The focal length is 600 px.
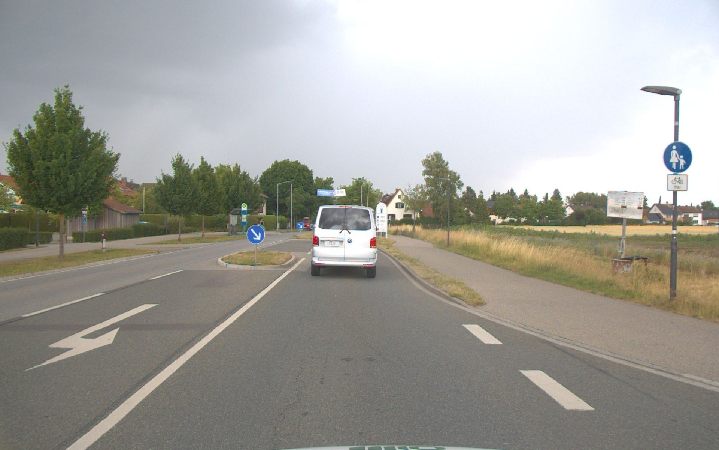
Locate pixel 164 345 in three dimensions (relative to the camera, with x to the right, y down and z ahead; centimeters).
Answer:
(-242, 143, 729)

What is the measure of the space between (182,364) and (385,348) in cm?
245

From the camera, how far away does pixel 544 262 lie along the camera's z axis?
20.2 metres

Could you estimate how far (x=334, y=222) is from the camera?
16252 mm

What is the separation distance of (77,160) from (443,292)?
21.5 metres

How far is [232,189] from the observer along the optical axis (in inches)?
2478

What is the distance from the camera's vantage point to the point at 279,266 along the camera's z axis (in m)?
19.6

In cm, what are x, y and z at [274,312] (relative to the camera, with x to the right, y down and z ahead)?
(-152, 145, 1011)

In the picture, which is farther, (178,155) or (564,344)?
(178,155)

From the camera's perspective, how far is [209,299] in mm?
11610

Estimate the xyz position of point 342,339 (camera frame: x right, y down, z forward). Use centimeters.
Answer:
(-29, 147, 788)

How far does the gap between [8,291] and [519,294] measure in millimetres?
11240

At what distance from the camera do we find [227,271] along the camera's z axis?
17.9 meters

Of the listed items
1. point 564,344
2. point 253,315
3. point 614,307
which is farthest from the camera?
point 614,307

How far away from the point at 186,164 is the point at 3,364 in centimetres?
4269

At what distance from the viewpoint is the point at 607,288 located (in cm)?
1453

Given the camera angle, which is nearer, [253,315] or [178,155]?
[253,315]

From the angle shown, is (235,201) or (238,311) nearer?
(238,311)

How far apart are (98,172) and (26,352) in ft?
73.4

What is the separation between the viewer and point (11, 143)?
90.1 ft

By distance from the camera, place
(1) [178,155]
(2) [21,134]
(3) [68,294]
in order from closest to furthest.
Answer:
(3) [68,294]
(2) [21,134]
(1) [178,155]

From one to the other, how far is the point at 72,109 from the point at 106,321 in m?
22.3

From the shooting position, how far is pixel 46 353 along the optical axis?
691cm
